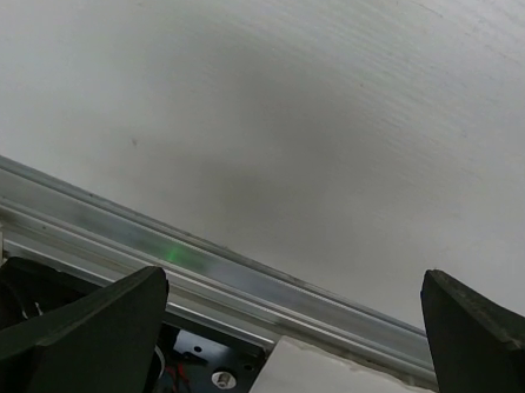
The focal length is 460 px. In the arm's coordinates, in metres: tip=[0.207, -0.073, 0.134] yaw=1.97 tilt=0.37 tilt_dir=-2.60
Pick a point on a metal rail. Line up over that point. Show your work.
Metal rail: at (55, 225)
Spot straight below the gripper: (312, 145)
Gap right in the picture: about -0.176 m
Gap up in the picture: about -0.066 m
Picture right, in the arm's axes = (cos(yaw), sin(yaw)) = (cos(1.97), sin(1.97)) = (-0.389, 0.921)
Picture up, in the arm's axes = (-sin(yaw), cos(yaw)) = (-0.921, -0.389)
Move = gap right * picture right + gap up * picture up = -0.176 * (-0.389, 0.921) + (-0.066) * (-0.921, -0.389) = (0.129, -0.136) m
New position = tip + move = (0.207, -0.073) + (0.129, -0.136) = (0.336, -0.209) m
Length of the move = sqrt(0.129^2 + (-0.136)^2) = 0.187 m
Lined up already (within 0.02 m)? 0.187 >= 0.02, so no
